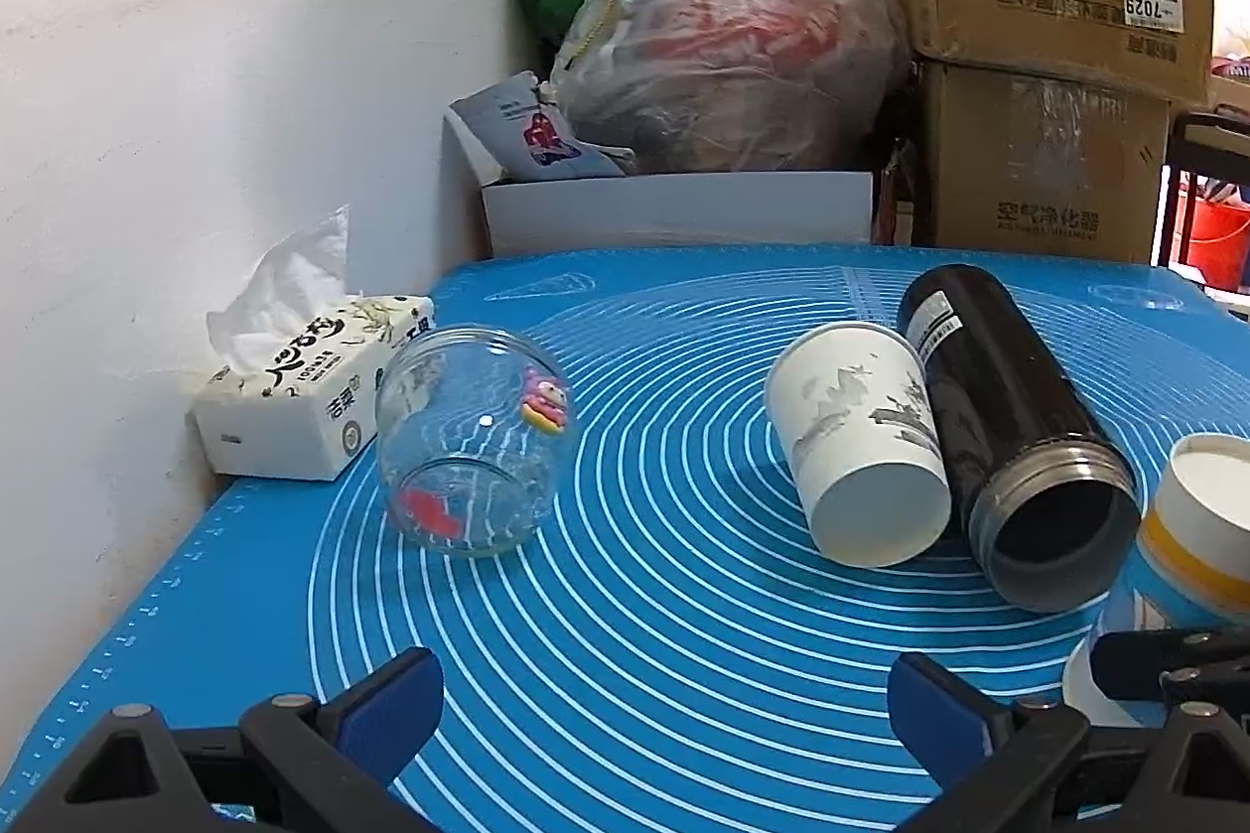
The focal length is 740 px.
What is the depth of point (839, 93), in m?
0.629
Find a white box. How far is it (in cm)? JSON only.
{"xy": [727, 208], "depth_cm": 60.7}
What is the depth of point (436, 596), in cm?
26.3
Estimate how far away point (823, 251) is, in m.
0.595
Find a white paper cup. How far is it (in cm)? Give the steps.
Pixel: (843, 396)
Endpoints: (790, 468), (931, 419)
Apparent span = √((931 − 790)² + (468 − 419)²) = 149 px
Real span ≈ 5.4 cm
Depth = focal length × real span / apparent span = 740 × 5.4 / 149 = 26.8 cm
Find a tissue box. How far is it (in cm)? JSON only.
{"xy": [297, 419], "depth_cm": 31.6}
